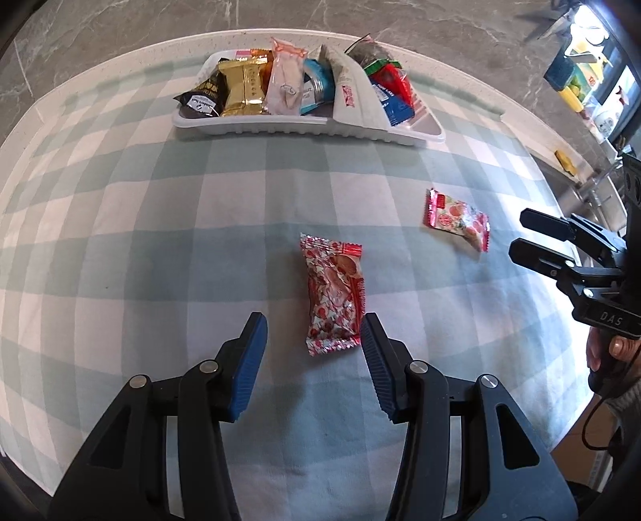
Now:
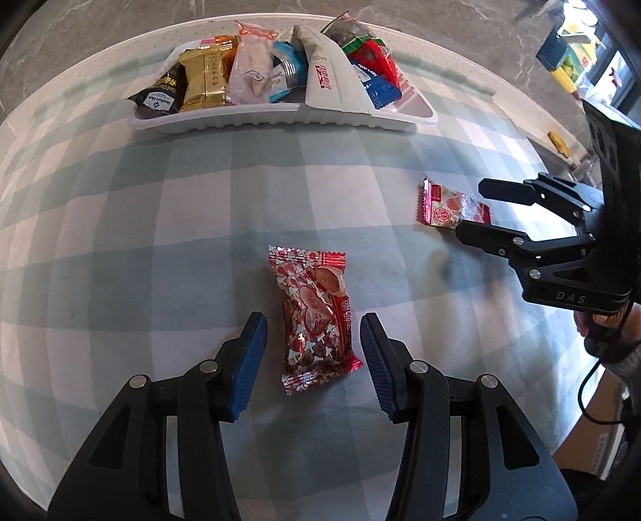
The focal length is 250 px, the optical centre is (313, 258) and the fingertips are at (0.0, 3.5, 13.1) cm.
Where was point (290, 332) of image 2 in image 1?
[315, 302]
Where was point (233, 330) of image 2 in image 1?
[263, 303]
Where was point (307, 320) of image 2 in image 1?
[330, 292]
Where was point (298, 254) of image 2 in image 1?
[323, 242]
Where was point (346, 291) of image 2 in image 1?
[362, 274]
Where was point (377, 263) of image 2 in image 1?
[388, 256]
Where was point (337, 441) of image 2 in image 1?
[347, 410]
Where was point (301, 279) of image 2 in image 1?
[325, 262]
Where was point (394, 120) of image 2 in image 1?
[407, 136]
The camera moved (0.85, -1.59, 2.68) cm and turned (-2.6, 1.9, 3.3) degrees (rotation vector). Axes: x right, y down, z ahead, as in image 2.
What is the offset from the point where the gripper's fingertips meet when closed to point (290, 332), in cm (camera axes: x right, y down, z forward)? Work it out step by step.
Match in image 1: (315, 302)
Lens distortion: small
With the camera's turn undone = (315, 302) rotated by (2.6, -1.9, -3.3) degrees = (309, 290)
Parallax in y = 290 - 332 = -42 px
Pixels from centre = 290 - 258 = 32 px
Depth = (focal length * move down - pixels from centre * move ahead) / parallax = (250 * (-1.59) - 32 * 2.68) / (-42) = (-397.5 - 85.76) / (-42) = -483.26 / (-42) = 11.5 cm
Right of the camera = (x - centre x) * depth / focal length = (290 - 313) * 11.5 / 250 = -1.1 cm
Down from the camera = (y - centre y) * depth / focal length = (332 - 258) * 11.5 / 250 = 3.4 cm
Offset = (right, down, depth) - fingertips = (-1.1, 3.4, 11.5) - (0.0, 3.5, 13.1) = (-1.1, -0.1, -1.6) cm
If I closed now, would that point be between the fingertips? yes
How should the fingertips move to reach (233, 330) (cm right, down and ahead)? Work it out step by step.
Match in image 1: (263, 303)
Lens distortion: too large to triangulate
Depth by eye ≈ 12.7 cm
Right of the camera ≈ -4.3 cm
Down from the camera ≈ 3.9 cm
Offset = (right, down, depth) - fingertips = (-4.3, 3.9, 12.7) - (0.0, 3.5, 13.1) = (-4.3, 0.4, -0.4) cm
If I closed now, would that point be between the fingertips? maybe
